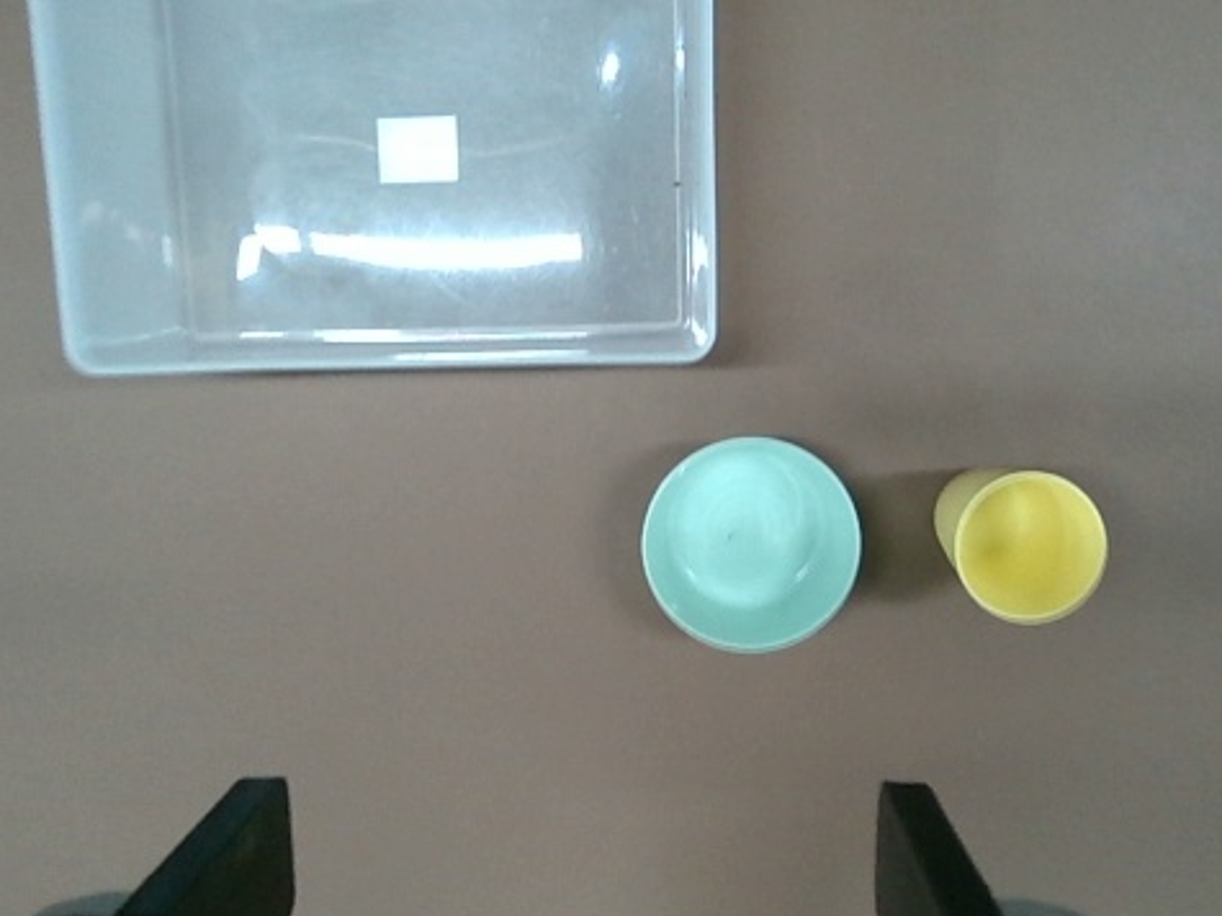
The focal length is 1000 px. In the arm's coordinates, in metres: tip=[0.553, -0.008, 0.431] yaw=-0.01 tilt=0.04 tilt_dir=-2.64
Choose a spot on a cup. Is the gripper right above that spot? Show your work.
Cup: pixel (1025, 536)
Spot straight below the gripper: (654, 498)
Offset right in the picture ~ 0.206 m
Offset up in the picture ~ -0.024 m
Picture right, in the arm's axes = (cos(yaw), sin(yaw)) = (cos(-0.01), sin(-0.01)) = (1.000, -0.010)
Picture up, in the arm's axes = (-sin(yaw), cos(yaw)) = (0.010, 1.000)
Move = offset right * picture right + offset up * picture up = 0.206 * (1.000, -0.010) + (-0.024) * (0.010, 1.000) = (0.206, -0.026) m
New position = tip + move = (0.553, -0.008) + (0.206, -0.026) = (0.759, -0.034) m
Distance to move = sqrt(0.206**2 + (-0.026)**2) = 0.208 m
Lined up (within 0.02 m)? 0.208 >= 0.02, so no
